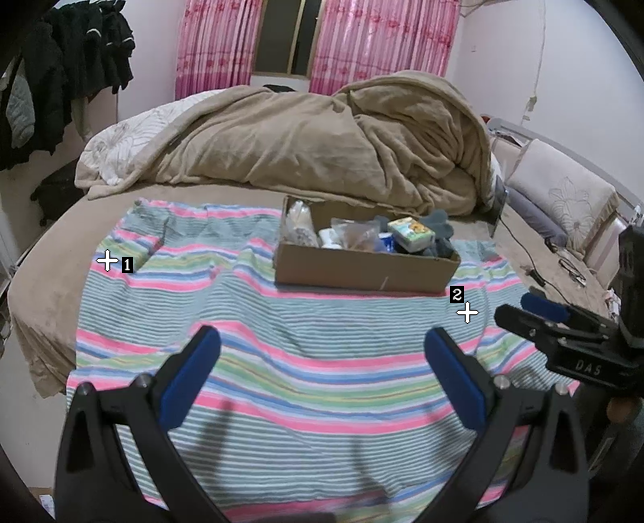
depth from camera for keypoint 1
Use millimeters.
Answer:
approx. 249 mm
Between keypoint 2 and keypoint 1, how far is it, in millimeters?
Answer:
approx. 530 mm
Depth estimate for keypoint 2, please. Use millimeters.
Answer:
approx. 322 mm
